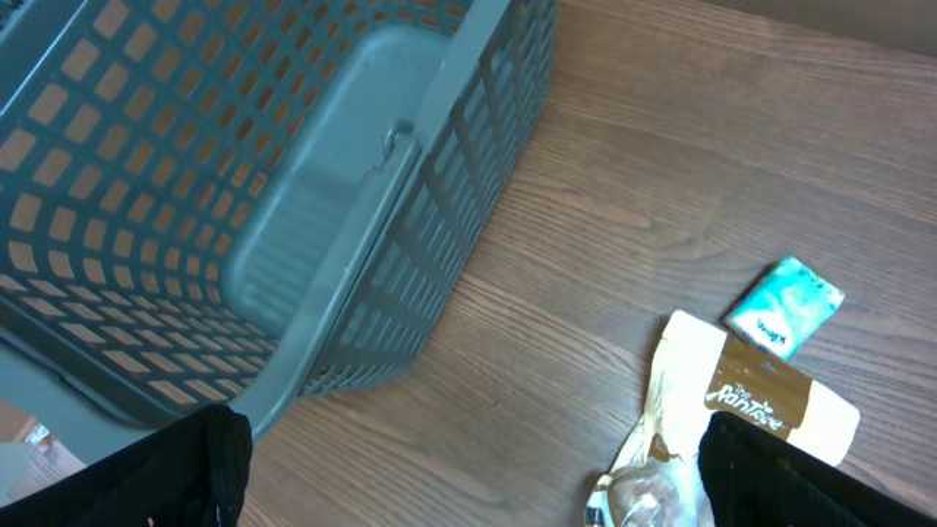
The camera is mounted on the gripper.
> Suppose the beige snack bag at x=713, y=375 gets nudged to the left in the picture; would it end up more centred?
Yes
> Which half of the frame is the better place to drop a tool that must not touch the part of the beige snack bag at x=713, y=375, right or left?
Left
